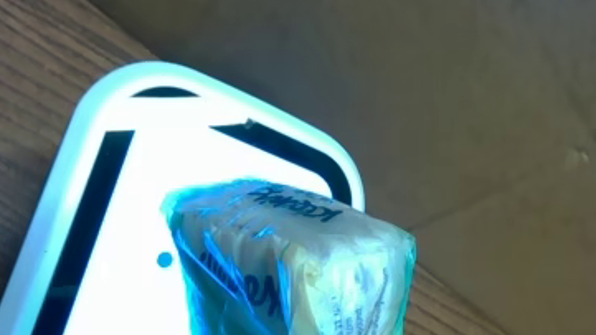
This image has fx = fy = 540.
1. distance from pixel [68, 296] to pixel [532, 12]?
[a] 0.17 meters
[b] 0.09 meters
a
2. Are the camera and pixel [415, 50] separated by more than 0.1 meters?
[a] No
[b] Yes
b
3. Tell me the distance from the viewpoint to pixel [68, 296].
[a] 0.12 meters
[b] 0.08 meters
a
4. Give me the range from the camera to pixel [347, 188].
[a] 0.17 meters
[b] 0.33 meters
a
